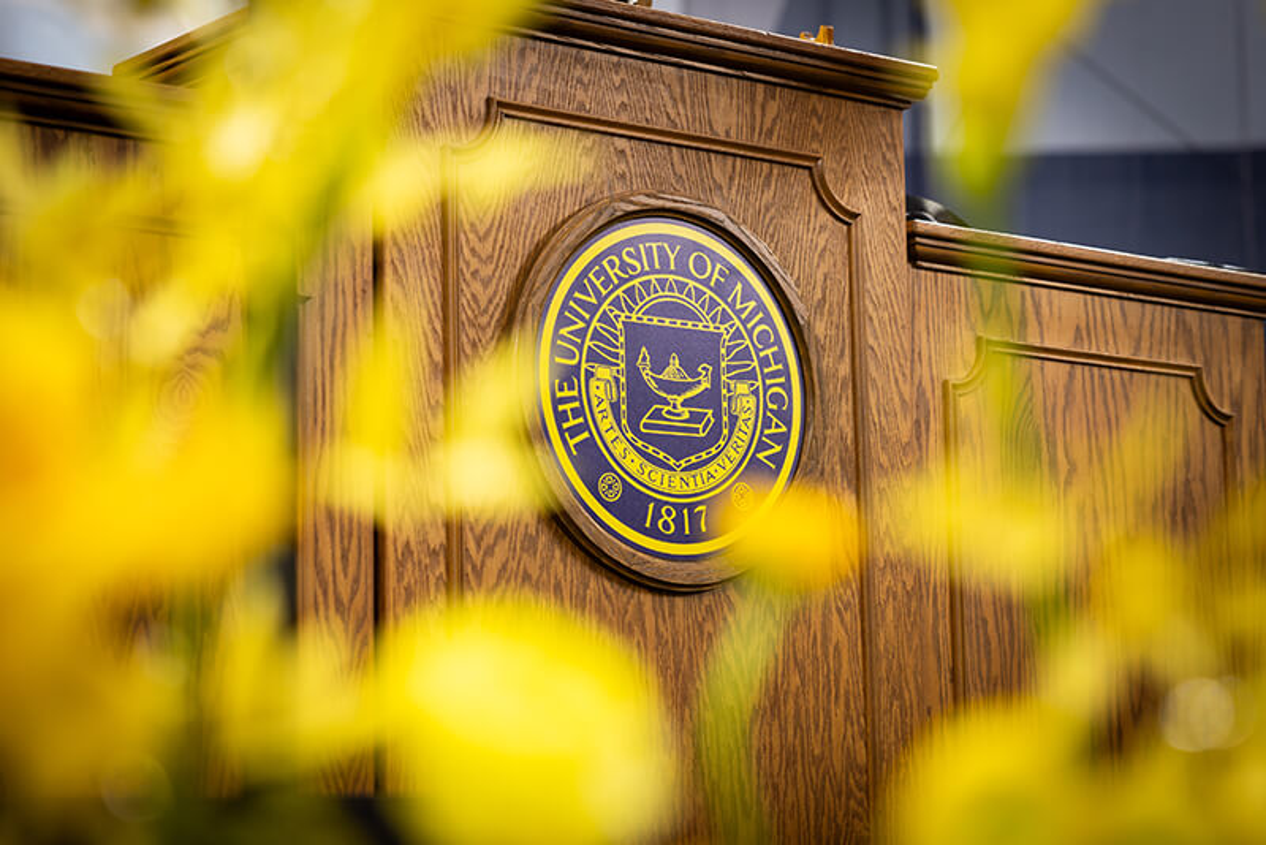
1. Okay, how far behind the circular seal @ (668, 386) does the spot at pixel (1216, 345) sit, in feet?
approximately 2.0 feet
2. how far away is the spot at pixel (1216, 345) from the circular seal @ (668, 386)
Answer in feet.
approximately 3.1 feet
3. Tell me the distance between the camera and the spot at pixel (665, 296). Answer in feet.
approximately 8.0 feet
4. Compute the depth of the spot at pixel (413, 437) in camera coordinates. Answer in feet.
approximately 7.5 feet
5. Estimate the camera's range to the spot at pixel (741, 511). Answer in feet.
approximately 8.0 feet
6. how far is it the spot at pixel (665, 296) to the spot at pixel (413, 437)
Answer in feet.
approximately 1.1 feet
